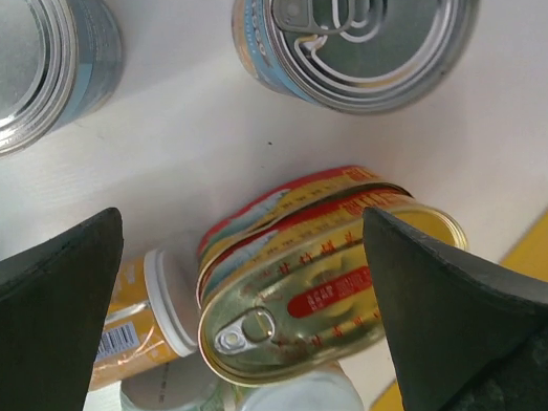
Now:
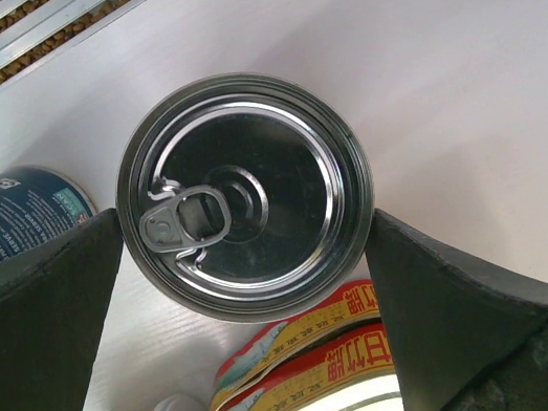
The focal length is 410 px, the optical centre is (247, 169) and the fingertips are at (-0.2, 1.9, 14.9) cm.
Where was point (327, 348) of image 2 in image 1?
[340, 202]
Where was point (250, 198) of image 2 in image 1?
[373, 2]
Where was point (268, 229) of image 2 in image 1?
[381, 33]
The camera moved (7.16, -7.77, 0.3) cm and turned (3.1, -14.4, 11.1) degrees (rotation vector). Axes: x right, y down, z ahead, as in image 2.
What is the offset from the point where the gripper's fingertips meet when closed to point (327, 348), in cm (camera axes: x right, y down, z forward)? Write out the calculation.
Match in image 1: (340, 202)
Lens distortion: small
With the camera's turn undone = (340, 202) rotated by (-3.1, 14.4, -11.1) degrees = (465, 198)
Parallax in y = 198 - 348 = -150 px
Pixels from centre = 198 - 169 = 29 px
Depth = (focal length × move down - pixels from centre × move ahead) / parallax = (410 × (-7.77) - 29 × 0.3) / (-150) = (-3185.7 - 8.7) / (-150) = -3194.4 / (-150) = 21.3 cm
Right of the camera = (x - centre x) × depth / focal length = (327 - 247) × 21.3 / 410 = 4.2 cm
Down from the camera = (y - centre y) × depth / focal length = (348 - 169) × 21.3 / 410 = 9.3 cm
Offset = (right, down, depth) - fingertips = (4.2, 9.3, 21.3) - (-0.2, 1.9, 14.9) = (4.4, 7.4, 6.4) cm
Between the fingers? no
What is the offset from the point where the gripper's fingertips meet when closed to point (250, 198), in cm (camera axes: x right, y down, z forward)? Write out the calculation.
Match in image 1: (373, 2)
Lens distortion: small
With the camera's turn undone = (373, 2) rotated by (-3.1, 14.4, -11.1) degrees = (455, -22)
Parallax in y = -22 - 198 = -220 px
Pixels from centre = -22 - 169 = -191 px
Depth = (focal length × move down - pixels from centre × move ahead) / parallax = (410 × (-7.77) - (-191) × 0.3) / (-220) = (-3185.7 - (-57.3)) / (-220) = -3128.4 / (-220) = 14.2 cm
Right of the camera = (x - centre x) × depth / focal length = (250 - 247) × 14.2 / 410 = 0.1 cm
Down from the camera = (y - centre y) × depth / focal length = (198 - 169) × 14.2 / 410 = 1.0 cm
Offset = (right, down, depth) - fingertips = (0.1, 1.0, 14.2) - (-0.2, 1.9, 14.9) = (0.3, -0.9, -0.7) cm
Between the fingers? maybe
